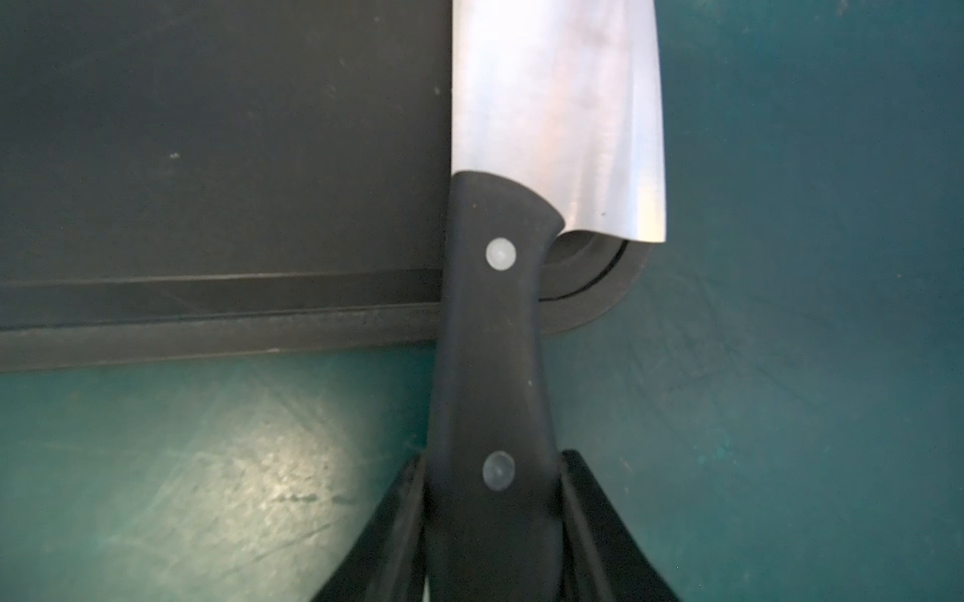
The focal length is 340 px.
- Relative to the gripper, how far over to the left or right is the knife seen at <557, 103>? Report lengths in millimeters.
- Right: 23mm
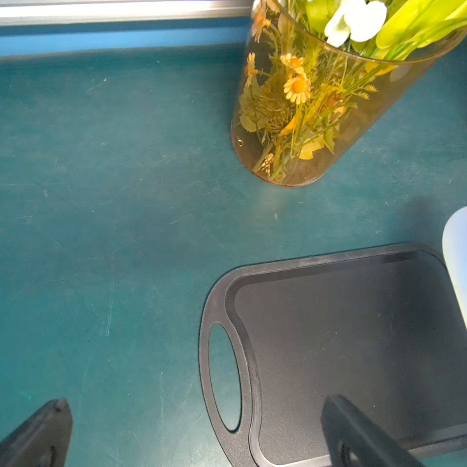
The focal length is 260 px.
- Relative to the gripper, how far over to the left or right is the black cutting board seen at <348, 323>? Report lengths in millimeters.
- Right: 164mm
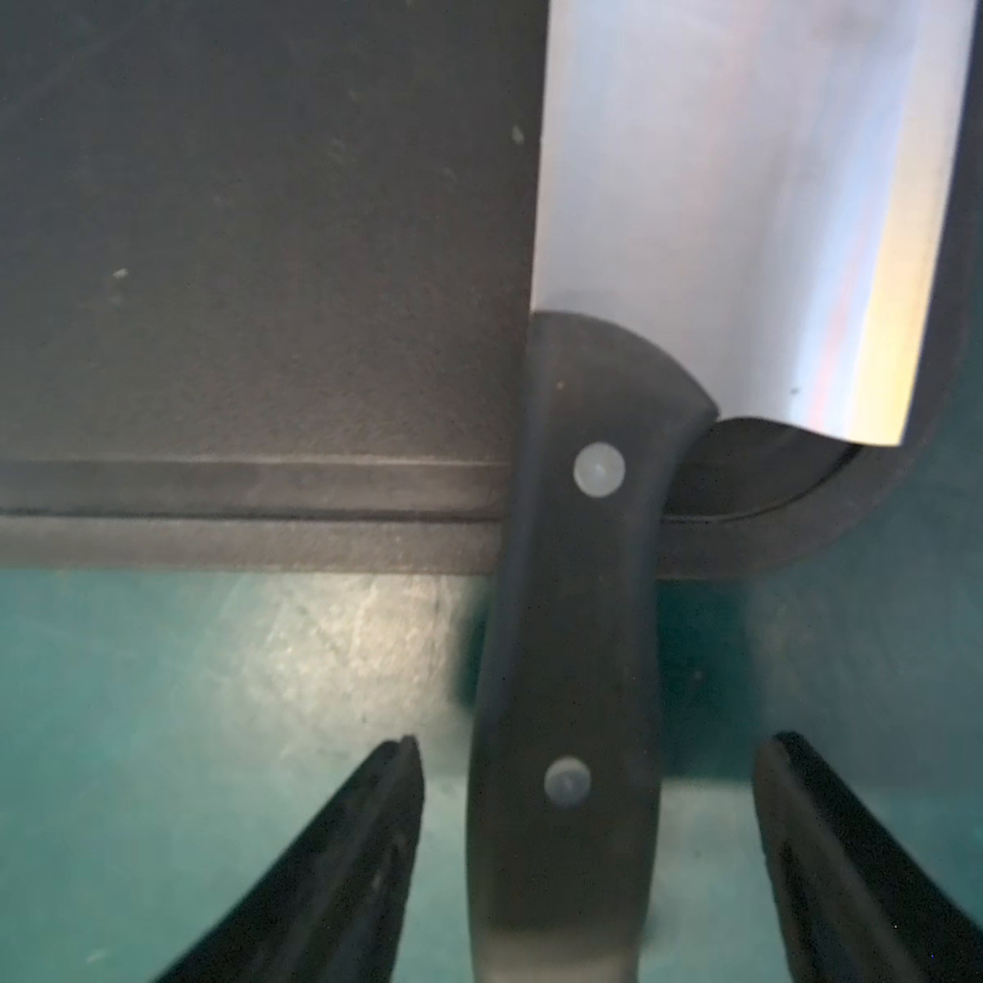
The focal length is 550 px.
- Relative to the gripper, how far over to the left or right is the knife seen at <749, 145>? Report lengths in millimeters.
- Right: 26mm
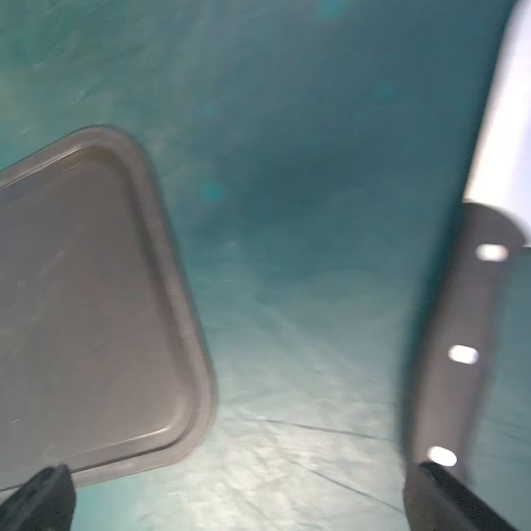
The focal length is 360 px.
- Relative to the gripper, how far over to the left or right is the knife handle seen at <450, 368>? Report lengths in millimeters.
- Right: 108mm
